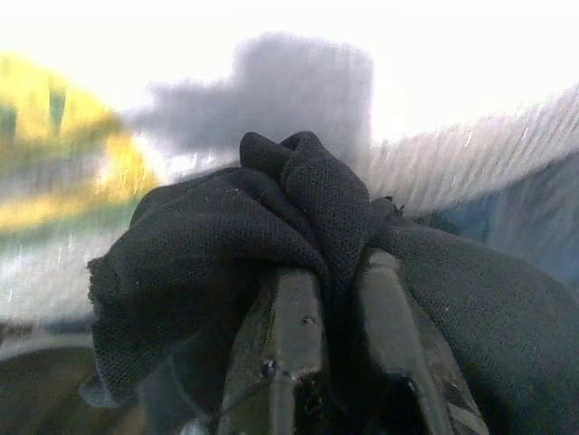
Checking the black garment at [227, 246] against point [123, 140], the one with less depth is the black garment at [227, 246].
The z-distance from the camera to point [189, 283] is 7.9 centimetres.
Between point [70, 130] and point [369, 268], the nearer to the camera turns out to be point [369, 268].
In the comparison between point [551, 128] and point [473, 25], the closer to the camera is point [473, 25].
Point [362, 308] lies at roughly 6.5 centimetres from the camera.
